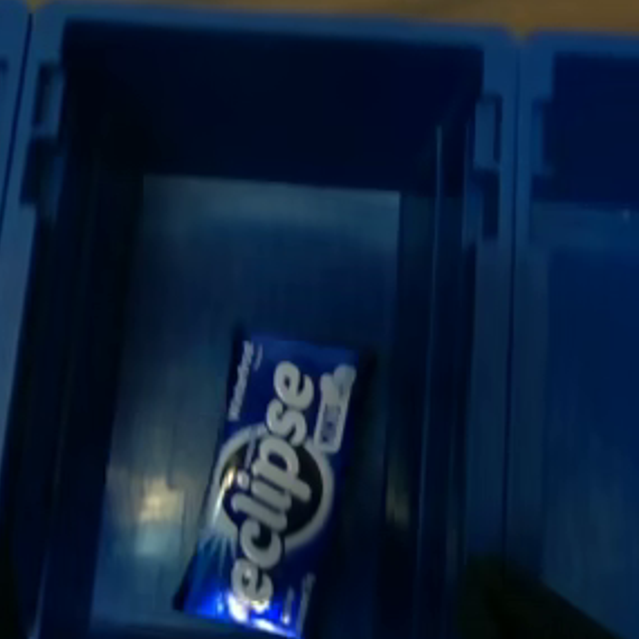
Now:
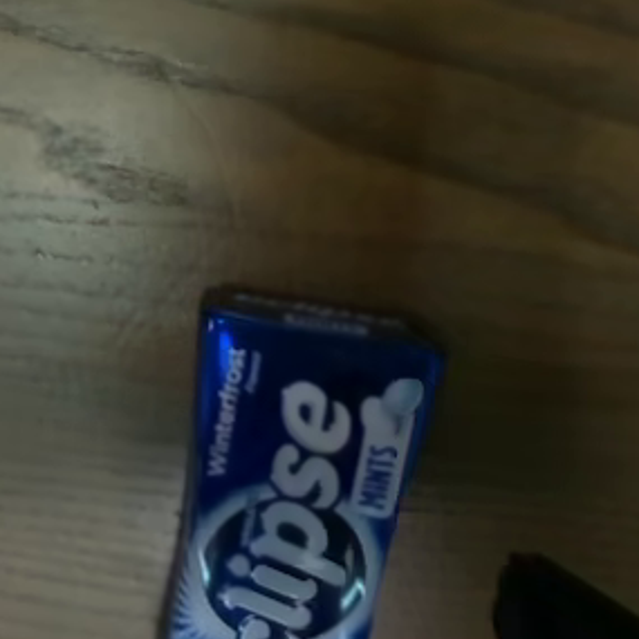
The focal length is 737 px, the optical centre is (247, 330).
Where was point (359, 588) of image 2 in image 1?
moved
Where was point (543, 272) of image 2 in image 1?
out of view
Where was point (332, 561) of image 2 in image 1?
moved
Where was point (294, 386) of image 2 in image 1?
moved
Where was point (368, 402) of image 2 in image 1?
moved
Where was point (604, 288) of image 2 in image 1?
out of view
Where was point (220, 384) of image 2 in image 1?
moved
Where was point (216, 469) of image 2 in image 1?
moved
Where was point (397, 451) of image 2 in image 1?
moved
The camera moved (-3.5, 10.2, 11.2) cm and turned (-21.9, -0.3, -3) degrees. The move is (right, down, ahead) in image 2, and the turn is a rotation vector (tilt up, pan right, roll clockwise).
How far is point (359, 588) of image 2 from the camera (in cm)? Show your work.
Same point in image 1: it moved, so can't triangulate
Estimated depth ~ 11.6 cm
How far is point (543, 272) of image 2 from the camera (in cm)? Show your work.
Same point in image 1: out of view, so can't triangulate
Estimated depth ~ 12.9 cm
